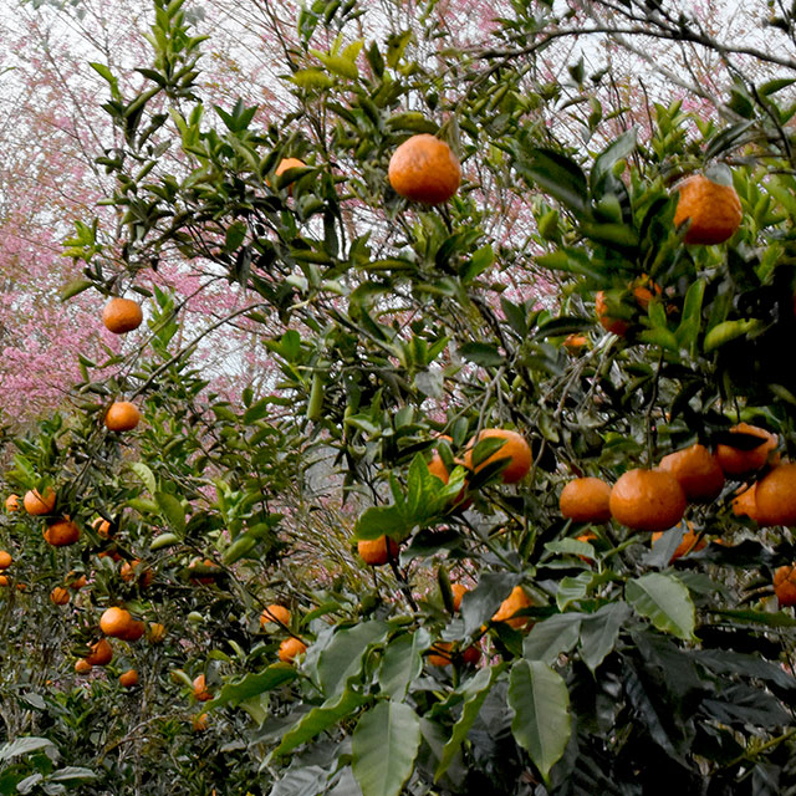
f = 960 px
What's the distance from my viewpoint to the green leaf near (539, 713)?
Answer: Around 733 mm
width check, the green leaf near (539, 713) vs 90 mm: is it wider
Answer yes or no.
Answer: No
